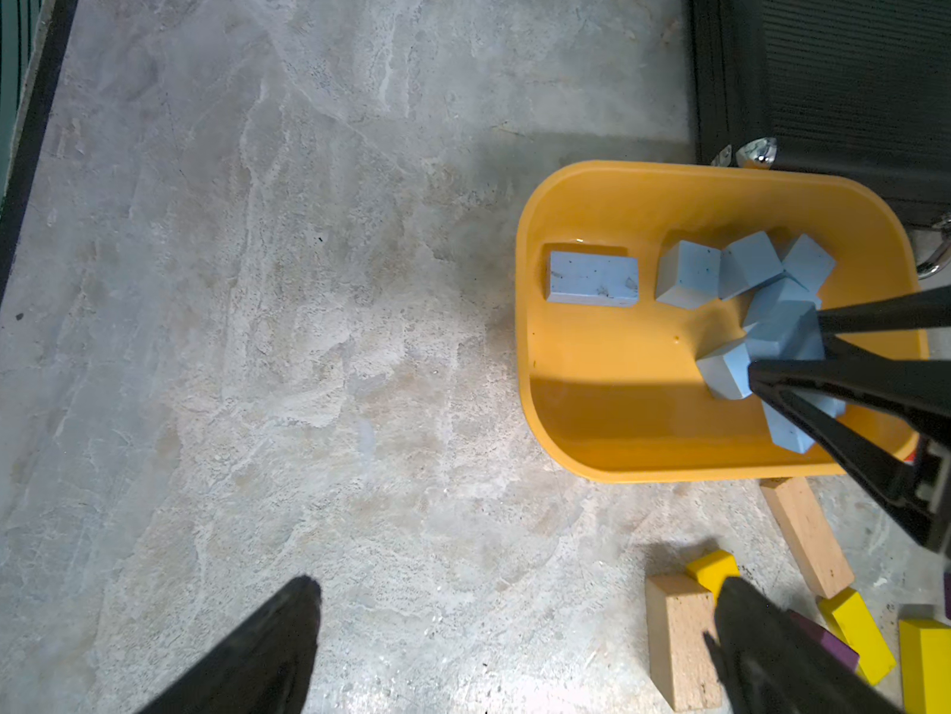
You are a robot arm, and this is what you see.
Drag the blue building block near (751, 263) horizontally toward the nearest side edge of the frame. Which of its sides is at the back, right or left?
Left
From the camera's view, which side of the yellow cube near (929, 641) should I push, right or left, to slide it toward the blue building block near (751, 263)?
Right
